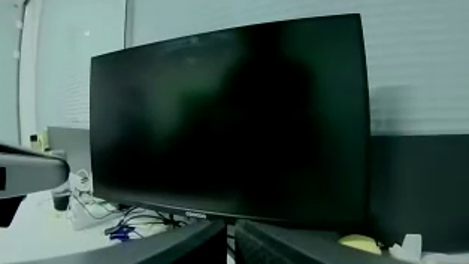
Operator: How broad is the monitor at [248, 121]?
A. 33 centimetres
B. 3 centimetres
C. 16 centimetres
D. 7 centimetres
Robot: A
